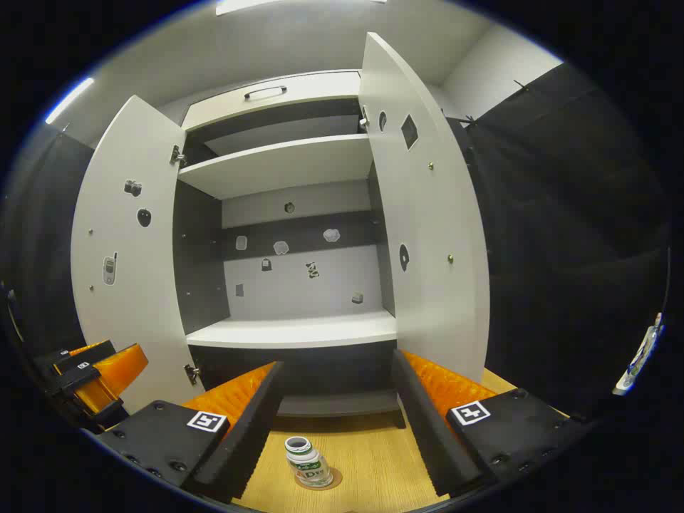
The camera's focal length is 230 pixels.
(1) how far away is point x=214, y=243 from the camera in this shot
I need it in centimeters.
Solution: Roughly 63.1 centimeters.
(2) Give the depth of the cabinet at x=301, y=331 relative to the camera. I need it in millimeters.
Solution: About 485 millimeters from the camera.
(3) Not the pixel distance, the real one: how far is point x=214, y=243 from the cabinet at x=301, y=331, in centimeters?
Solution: It's about 41.6 centimeters.
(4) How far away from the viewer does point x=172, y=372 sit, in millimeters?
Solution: Depth: 321 millimeters.
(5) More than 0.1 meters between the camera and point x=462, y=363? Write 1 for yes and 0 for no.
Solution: 1
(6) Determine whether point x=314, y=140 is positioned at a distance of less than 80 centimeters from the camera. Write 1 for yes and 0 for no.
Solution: 1
